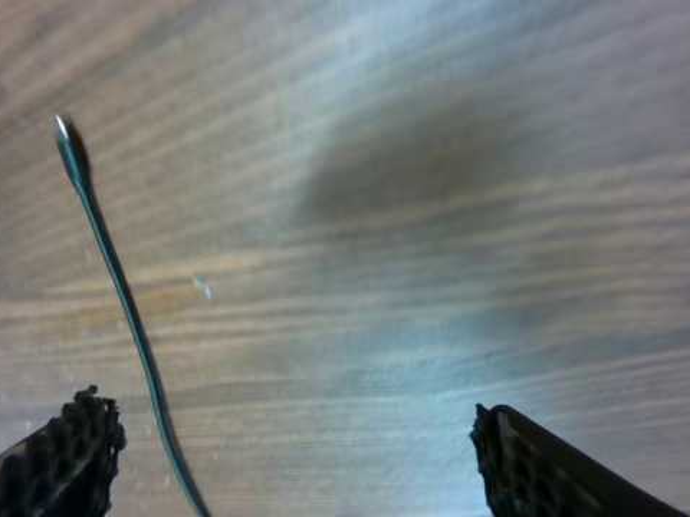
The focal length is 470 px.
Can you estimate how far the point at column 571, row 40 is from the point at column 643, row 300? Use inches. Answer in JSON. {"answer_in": 4.1}
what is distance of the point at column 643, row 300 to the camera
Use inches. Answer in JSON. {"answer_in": 7.7}
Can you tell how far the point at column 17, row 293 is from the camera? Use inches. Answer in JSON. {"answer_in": 9.7}
